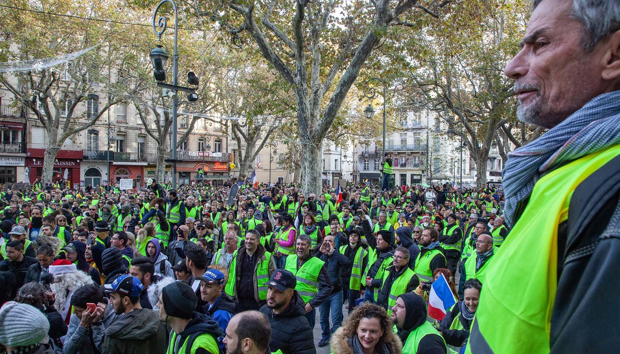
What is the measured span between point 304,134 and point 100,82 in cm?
1752

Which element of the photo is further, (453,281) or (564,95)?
(453,281)

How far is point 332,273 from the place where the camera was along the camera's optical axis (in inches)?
280

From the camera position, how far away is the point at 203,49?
26.1 metres

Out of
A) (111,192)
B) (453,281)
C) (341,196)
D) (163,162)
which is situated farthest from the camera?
(163,162)

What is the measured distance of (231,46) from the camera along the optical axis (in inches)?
591

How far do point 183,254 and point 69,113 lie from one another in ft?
90.1

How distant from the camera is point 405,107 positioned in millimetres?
26703

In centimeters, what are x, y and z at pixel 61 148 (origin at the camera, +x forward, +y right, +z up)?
(4103, -2373, 269)

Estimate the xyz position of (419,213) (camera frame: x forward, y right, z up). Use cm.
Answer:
(1295, 329, -110)

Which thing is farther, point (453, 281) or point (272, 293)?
point (453, 281)

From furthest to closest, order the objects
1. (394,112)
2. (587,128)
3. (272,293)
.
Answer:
(394,112) → (272,293) → (587,128)

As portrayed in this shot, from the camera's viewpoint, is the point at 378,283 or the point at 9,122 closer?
the point at 378,283

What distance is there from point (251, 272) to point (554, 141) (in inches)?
221

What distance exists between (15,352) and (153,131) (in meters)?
47.6

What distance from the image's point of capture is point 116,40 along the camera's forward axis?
27.0 metres

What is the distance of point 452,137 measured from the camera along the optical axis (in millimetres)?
32594

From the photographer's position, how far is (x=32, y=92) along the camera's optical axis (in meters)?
29.8

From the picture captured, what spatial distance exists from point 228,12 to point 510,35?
12.6 m

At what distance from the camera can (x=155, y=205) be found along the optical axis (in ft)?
35.2

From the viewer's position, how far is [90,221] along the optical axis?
34.8 ft

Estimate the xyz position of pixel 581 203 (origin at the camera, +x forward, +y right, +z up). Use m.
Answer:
(0.77, 0.49, -0.05)

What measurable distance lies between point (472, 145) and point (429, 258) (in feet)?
75.0
